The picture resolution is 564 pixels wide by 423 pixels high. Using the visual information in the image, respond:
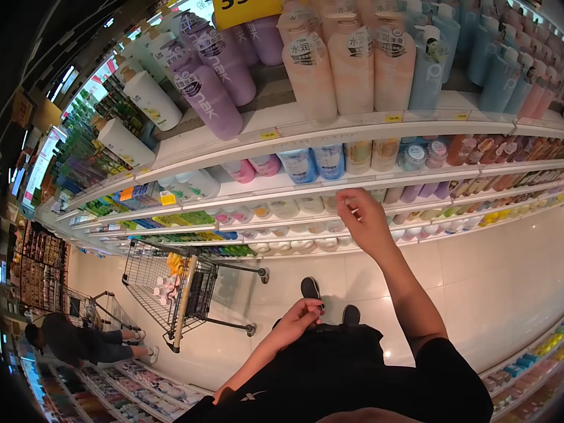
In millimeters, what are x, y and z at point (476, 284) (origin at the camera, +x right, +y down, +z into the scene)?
(1675, 668, 1234)

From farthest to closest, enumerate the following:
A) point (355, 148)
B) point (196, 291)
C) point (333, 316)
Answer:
point (333, 316) > point (196, 291) > point (355, 148)

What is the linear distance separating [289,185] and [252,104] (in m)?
0.304

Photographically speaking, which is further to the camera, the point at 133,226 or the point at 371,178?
the point at 133,226

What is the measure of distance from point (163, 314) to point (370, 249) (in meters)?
1.249

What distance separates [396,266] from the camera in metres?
0.378

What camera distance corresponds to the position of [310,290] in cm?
162.5

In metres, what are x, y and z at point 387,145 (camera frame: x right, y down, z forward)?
(0.304, -0.190, 0.557)

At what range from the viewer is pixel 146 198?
0.818m

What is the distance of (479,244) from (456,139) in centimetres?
124.8

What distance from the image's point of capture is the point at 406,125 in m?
0.385

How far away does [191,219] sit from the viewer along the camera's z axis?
1099 mm

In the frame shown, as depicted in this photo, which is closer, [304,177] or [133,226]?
[304,177]

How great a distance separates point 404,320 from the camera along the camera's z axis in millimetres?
397

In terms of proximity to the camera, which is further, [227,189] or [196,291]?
[196,291]

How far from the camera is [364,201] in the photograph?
15.84 inches

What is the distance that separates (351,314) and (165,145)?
5.407 ft

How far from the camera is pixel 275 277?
1.859 meters

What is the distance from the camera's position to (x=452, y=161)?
1.880ft

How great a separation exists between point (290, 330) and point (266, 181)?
0.509 metres

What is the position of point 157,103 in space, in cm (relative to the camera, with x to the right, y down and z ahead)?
(-36.3, -30.2, 48.6)

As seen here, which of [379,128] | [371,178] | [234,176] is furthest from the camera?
[234,176]

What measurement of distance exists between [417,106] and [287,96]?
0.331 meters
